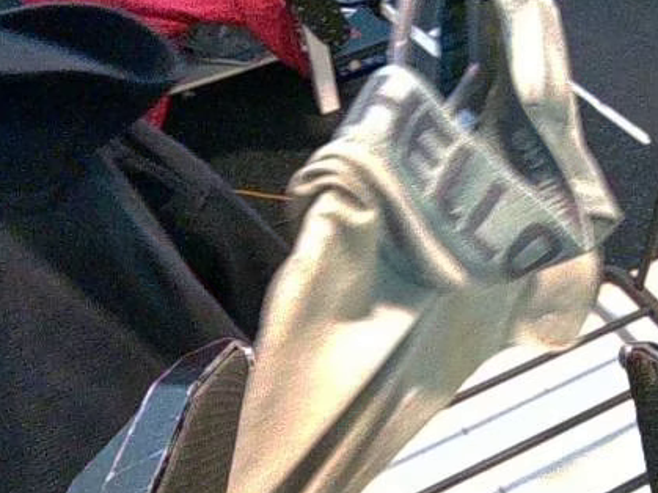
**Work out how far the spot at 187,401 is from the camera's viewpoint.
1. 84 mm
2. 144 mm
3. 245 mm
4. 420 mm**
1. 84 mm

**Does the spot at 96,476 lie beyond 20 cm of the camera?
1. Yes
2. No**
2. No

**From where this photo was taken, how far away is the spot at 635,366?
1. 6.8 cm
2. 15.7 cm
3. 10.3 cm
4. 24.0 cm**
3. 10.3 cm

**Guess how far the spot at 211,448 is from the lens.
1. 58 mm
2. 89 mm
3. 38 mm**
2. 89 mm

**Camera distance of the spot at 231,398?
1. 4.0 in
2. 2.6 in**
1. 4.0 in

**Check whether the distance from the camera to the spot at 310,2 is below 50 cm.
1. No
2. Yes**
1. No

